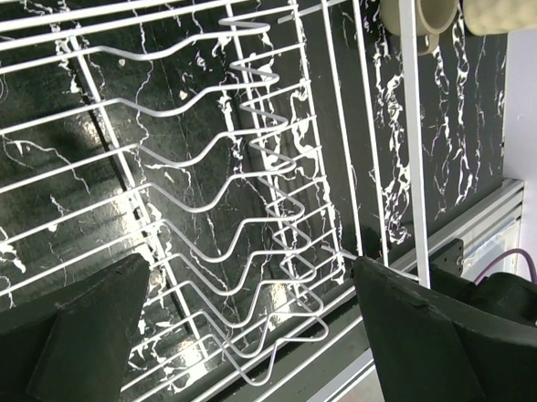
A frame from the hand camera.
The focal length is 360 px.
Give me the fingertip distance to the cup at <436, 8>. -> 357 mm.
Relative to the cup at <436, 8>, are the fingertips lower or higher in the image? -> Lower.
